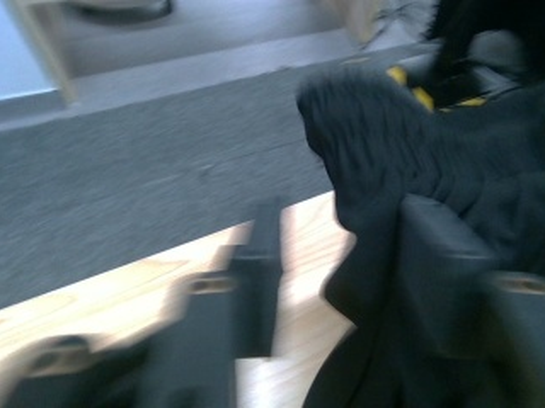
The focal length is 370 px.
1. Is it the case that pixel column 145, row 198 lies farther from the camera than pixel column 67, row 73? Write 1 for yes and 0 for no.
0
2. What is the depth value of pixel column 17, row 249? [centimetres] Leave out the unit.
99.3
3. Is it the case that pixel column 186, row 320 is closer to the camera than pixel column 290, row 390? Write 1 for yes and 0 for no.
1
